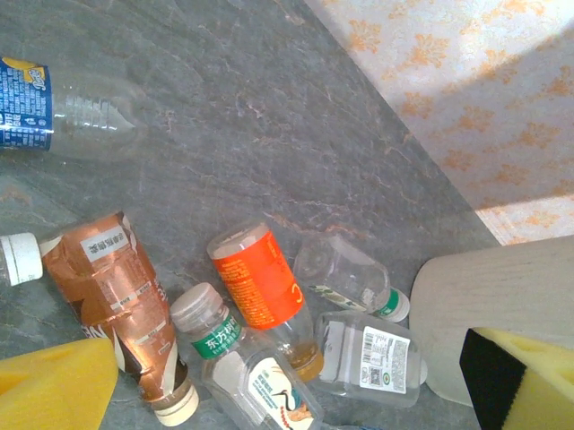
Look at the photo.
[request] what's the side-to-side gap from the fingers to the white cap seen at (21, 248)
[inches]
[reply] 6.2 to the left
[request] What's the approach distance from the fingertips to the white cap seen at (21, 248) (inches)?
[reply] 4.1
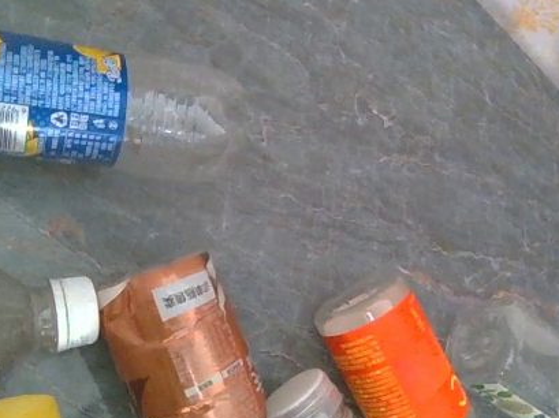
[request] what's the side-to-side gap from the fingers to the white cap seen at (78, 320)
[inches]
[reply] 3.9 to the left
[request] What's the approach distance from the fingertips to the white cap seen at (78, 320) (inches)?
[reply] 4.2
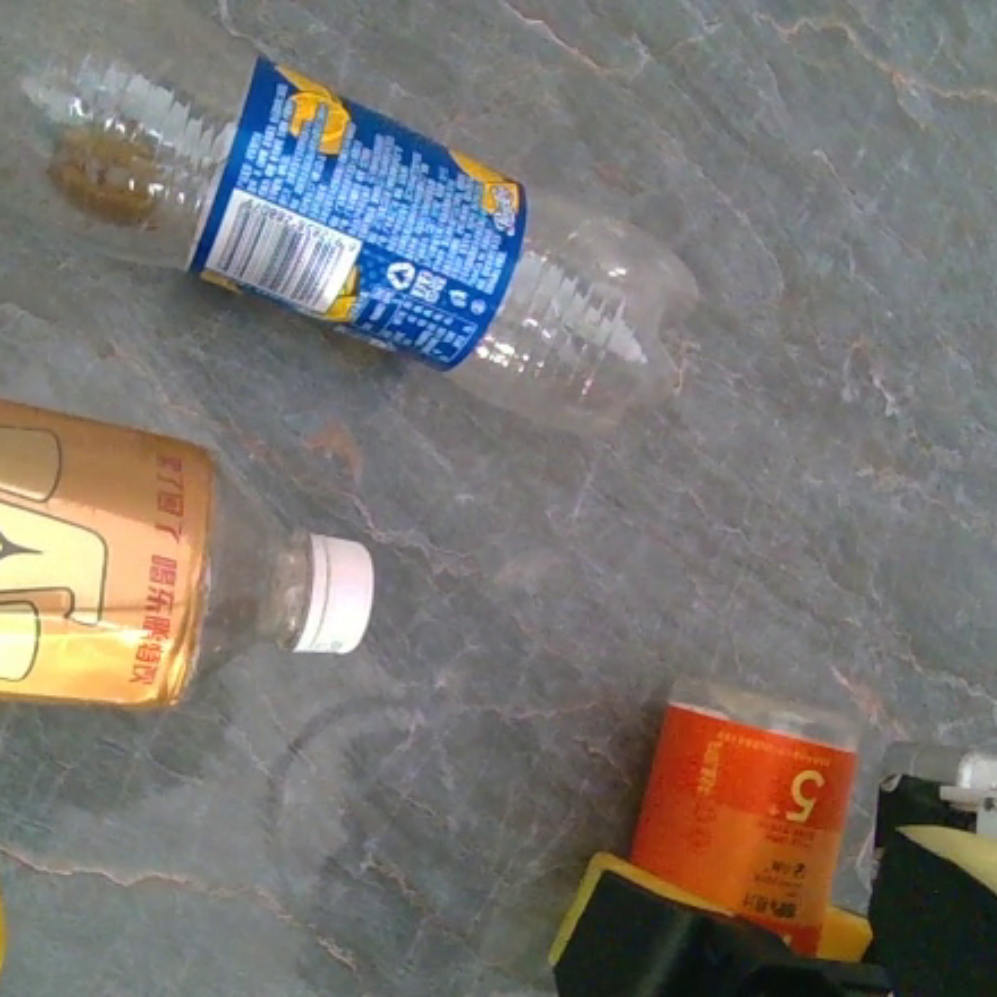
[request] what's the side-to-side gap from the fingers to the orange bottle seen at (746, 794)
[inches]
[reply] 3.7 to the right
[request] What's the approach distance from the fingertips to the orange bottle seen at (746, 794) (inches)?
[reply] 5.4
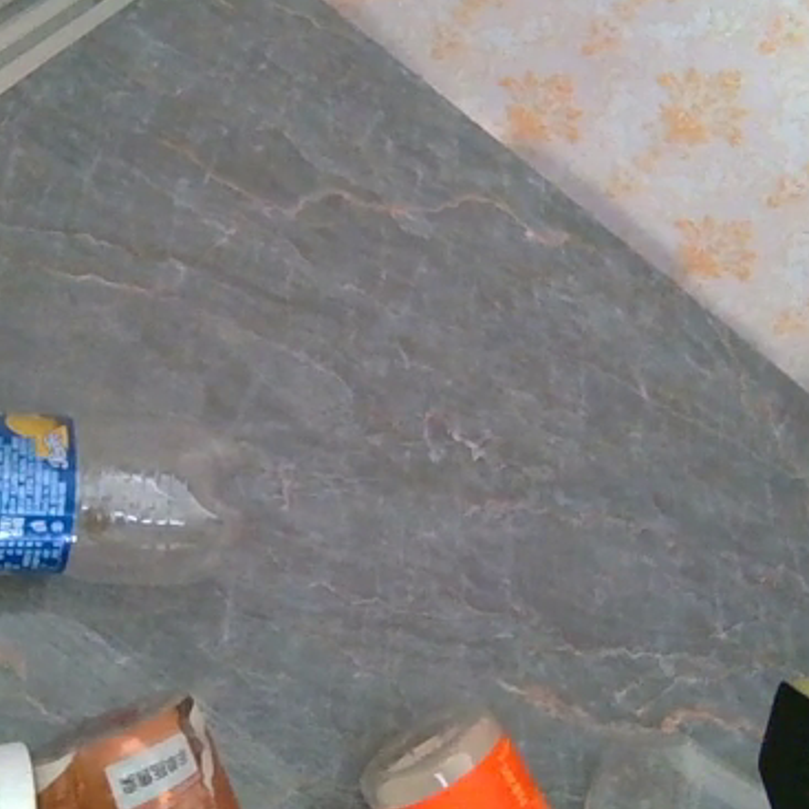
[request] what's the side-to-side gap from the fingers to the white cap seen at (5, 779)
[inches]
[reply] 3.9 to the left
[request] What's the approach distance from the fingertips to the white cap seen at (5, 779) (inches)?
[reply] 4.5
